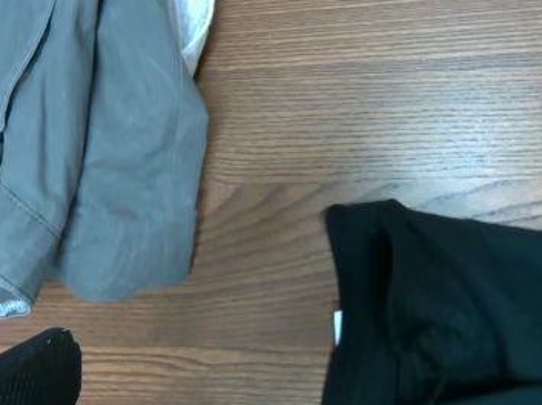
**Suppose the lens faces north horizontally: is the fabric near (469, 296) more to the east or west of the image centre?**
East

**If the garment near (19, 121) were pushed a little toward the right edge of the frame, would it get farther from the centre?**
No

